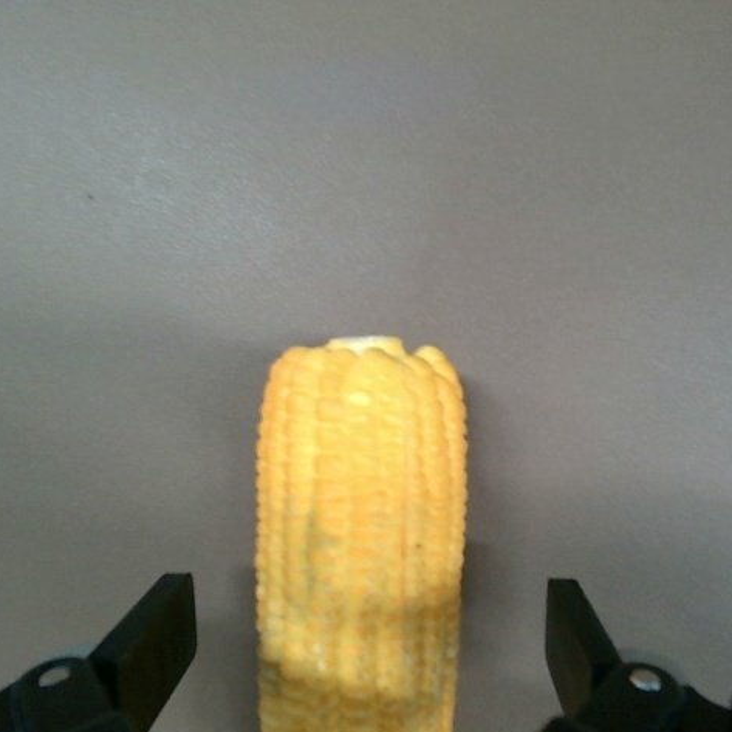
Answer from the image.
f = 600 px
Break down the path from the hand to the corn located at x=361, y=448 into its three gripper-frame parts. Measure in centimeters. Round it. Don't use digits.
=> Zero centimetres left, then five centimetres up, then three centimetres back.
